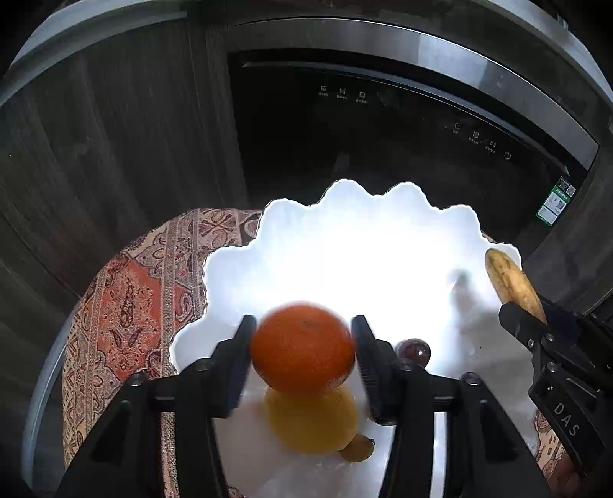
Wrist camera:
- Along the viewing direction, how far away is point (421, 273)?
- 7.8 inches
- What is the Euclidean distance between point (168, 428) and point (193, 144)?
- 16.9 inches
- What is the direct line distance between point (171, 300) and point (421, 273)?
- 9.4 inches
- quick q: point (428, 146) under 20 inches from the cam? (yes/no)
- yes
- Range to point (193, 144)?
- 14.3 inches
